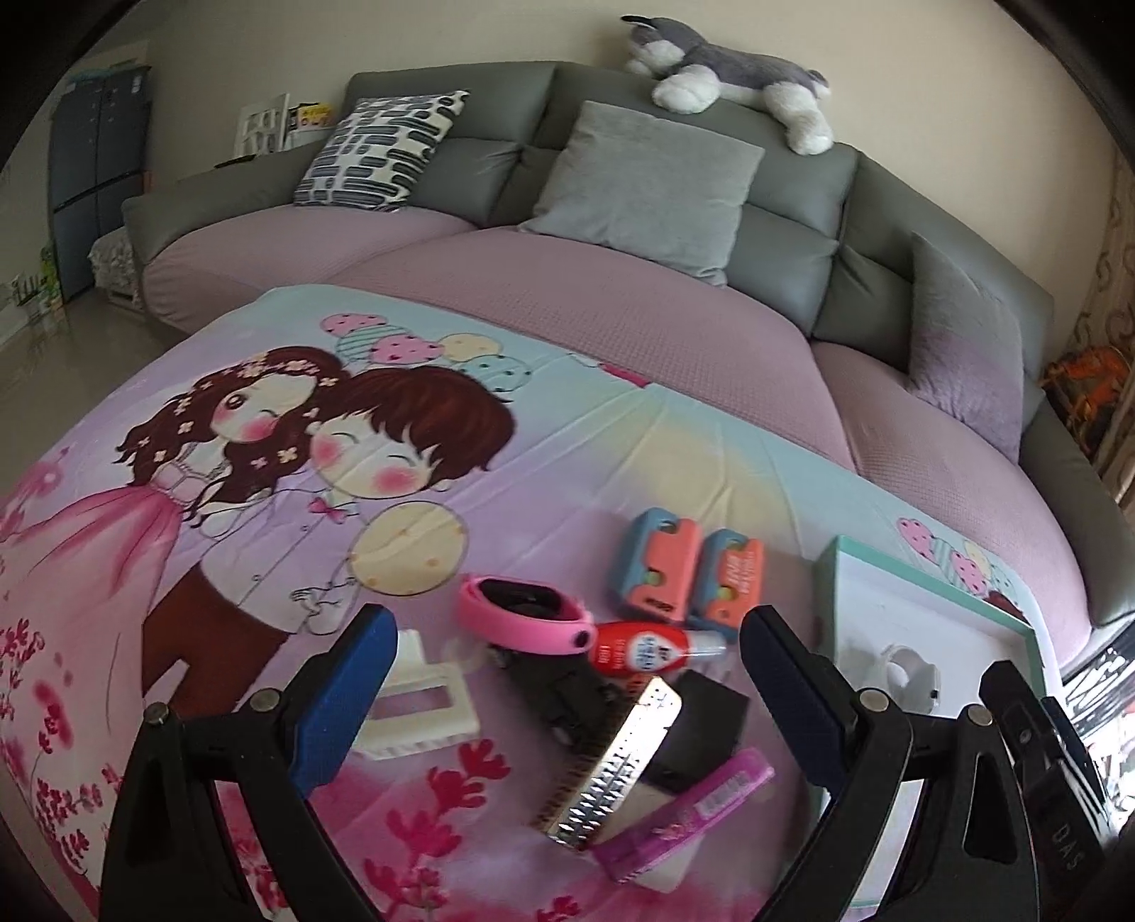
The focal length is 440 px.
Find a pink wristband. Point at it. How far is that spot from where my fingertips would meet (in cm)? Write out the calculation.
Where the fingertips would meet: pixel (564, 602), depth ≈ 13.1 cm
Pink wristband: pixel (506, 613), depth ≈ 17.3 cm
Ahead = object depth - fingertip depth = 17.3 - 13.1 = 4.2 cm
Right of the fingertips ≈ -2.4 cm
Down from the fingertips ≈ 1.6 cm
Straight-line distance = √(ahead² + right² + down²) = √(4.2² + (-2.4)² + 1.6²) = 5.1 cm
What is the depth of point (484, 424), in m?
0.301
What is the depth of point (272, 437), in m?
0.252
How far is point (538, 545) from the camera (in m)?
0.243
